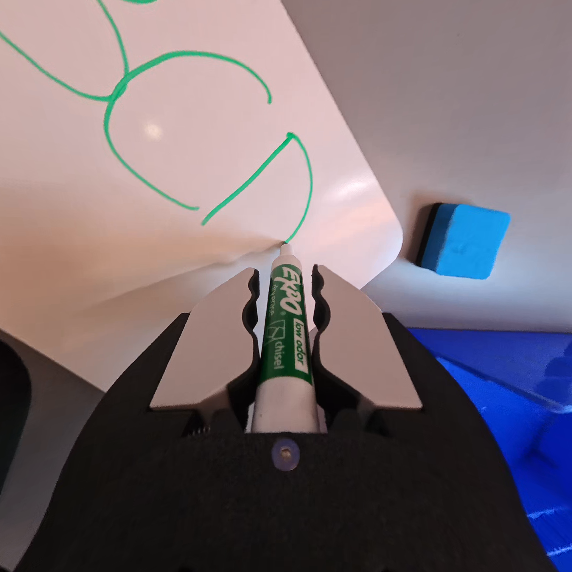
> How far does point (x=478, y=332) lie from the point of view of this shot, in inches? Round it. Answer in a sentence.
Point (x=478, y=332) sits about 9 in away.
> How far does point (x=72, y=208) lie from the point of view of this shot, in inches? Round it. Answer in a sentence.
Point (x=72, y=208) sits about 5 in away.
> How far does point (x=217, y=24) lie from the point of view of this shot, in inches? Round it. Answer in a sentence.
Point (x=217, y=24) sits about 5 in away.
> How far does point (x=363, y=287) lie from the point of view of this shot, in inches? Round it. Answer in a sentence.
Point (x=363, y=287) sits about 7 in away.
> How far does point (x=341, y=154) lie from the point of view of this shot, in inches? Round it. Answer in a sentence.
Point (x=341, y=154) sits about 6 in away.
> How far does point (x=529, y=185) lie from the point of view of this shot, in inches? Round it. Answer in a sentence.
Point (x=529, y=185) sits about 7 in away.
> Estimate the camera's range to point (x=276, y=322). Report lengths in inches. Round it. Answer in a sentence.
Point (x=276, y=322) sits about 3 in away.
